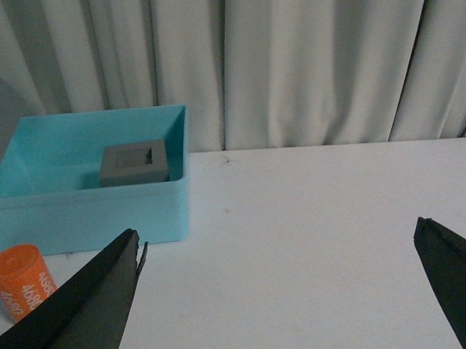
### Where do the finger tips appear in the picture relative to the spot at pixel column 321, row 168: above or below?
Below

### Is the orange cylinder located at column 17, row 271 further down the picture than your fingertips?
Yes

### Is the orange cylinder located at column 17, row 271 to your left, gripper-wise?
Yes

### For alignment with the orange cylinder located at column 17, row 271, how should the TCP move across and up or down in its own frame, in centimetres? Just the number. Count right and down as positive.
(-21.4, 18.7)

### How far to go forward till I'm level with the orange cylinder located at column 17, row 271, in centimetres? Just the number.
14.6

